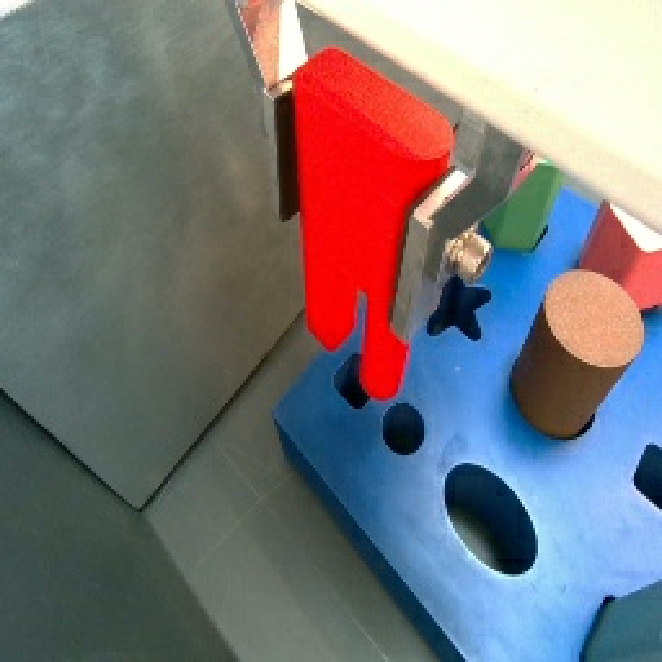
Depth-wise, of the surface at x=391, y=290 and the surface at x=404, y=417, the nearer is the surface at x=391, y=290.
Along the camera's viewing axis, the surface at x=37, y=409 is 225 millimeters out.
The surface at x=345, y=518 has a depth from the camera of 211 millimeters.
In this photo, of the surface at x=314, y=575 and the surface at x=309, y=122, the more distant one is the surface at x=314, y=575.
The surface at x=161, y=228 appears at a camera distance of 258 millimeters.
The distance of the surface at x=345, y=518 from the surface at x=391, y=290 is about 108 millimeters.
